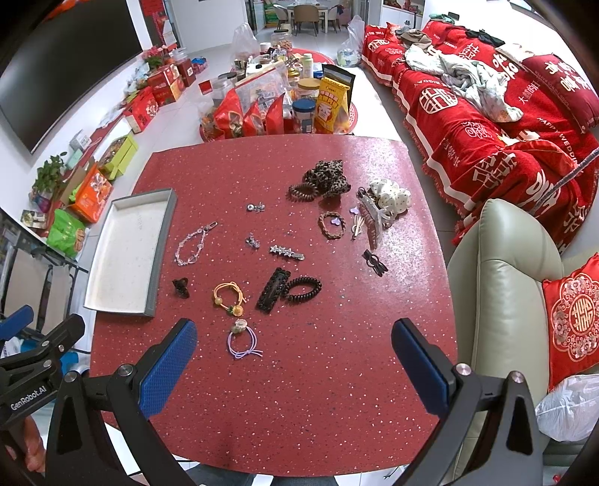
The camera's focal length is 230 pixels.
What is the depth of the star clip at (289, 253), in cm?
42.1
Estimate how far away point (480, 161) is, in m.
0.667
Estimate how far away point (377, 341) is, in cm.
34.3
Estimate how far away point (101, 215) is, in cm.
122.8
